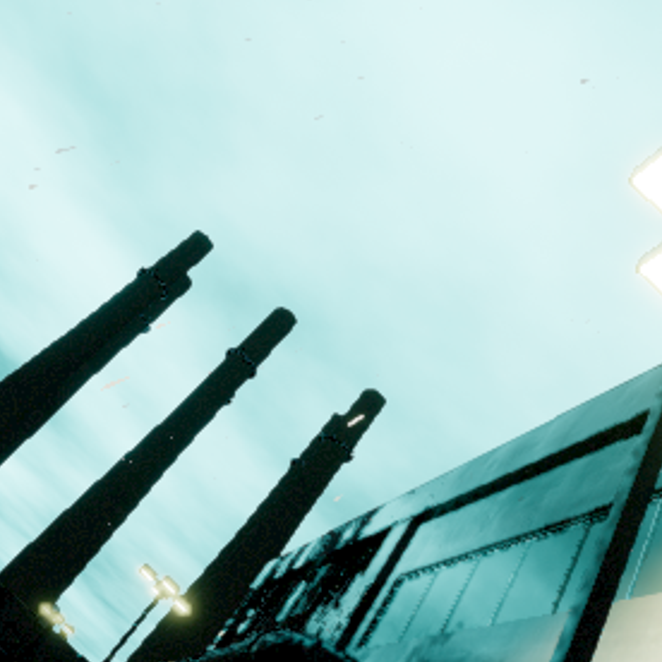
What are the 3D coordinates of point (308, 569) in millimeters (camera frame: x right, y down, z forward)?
(-340, 6219, 22941)

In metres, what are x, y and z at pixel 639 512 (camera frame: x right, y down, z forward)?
(2.33, 1.32, 5.79)

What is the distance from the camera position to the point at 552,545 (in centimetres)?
1131

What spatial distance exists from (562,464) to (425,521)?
16.0 ft

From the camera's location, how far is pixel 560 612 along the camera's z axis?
968cm

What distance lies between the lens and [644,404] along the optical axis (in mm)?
10744

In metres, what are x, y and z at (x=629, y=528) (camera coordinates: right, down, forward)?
(2.22, 1.41, 5.71)

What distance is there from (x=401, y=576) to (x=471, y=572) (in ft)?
9.90

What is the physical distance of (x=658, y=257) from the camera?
829 centimetres

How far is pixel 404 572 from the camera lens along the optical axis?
624 inches

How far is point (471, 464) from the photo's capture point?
1595 centimetres

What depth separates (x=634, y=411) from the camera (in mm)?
10864

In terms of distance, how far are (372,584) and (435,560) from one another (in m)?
2.02

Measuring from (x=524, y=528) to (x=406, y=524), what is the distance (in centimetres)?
517

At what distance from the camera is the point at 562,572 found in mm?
10566

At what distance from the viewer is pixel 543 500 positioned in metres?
12.3

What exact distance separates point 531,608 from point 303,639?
5566mm
